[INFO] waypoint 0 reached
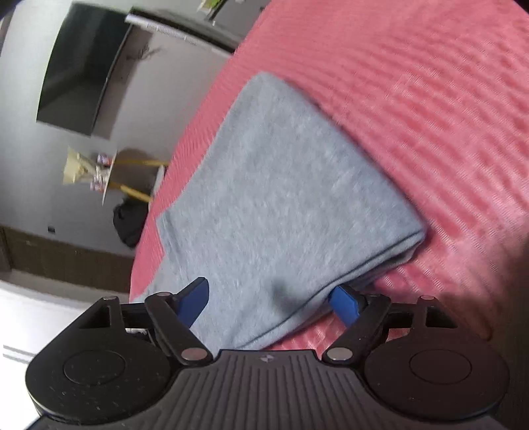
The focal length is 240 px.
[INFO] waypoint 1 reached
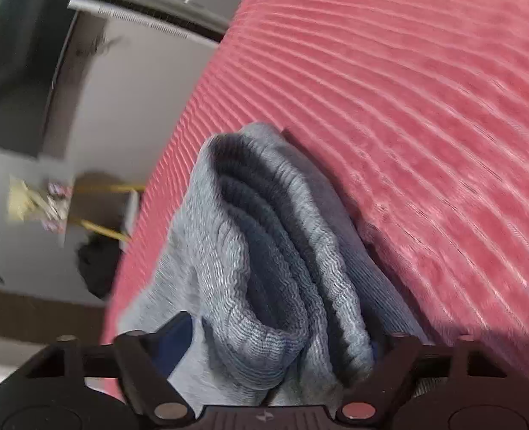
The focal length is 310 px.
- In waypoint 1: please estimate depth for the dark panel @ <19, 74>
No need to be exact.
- 1154 mm
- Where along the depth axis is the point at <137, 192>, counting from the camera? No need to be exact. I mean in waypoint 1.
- 1807 mm
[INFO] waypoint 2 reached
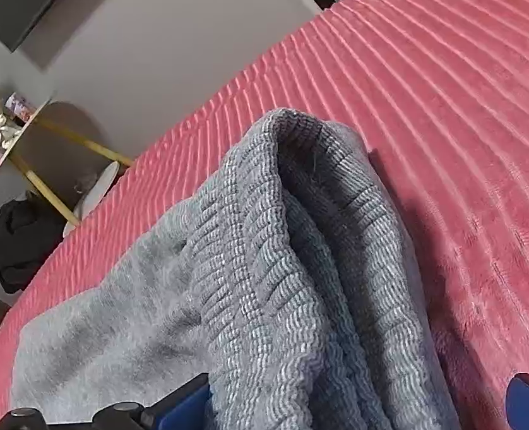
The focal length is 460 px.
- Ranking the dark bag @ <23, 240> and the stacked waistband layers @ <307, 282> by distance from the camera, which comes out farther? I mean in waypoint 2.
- The dark bag
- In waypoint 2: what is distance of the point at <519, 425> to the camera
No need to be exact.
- 100 mm
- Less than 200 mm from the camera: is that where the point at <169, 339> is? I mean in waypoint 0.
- Yes
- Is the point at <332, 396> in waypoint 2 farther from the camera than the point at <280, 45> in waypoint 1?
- No
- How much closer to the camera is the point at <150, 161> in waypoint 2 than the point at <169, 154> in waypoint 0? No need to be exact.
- 1429 mm
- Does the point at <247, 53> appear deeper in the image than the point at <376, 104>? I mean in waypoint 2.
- Yes
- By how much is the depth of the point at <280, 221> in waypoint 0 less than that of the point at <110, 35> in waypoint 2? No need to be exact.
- 1473 mm
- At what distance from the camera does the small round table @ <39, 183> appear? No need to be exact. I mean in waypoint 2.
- 1610 mm
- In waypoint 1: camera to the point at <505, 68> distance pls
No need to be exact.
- 99 mm
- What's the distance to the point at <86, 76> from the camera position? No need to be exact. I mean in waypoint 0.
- 1201 mm
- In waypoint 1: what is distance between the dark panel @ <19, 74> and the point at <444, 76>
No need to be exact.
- 1831 mm
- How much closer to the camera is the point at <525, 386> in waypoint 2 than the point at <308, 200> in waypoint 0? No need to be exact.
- 71 mm
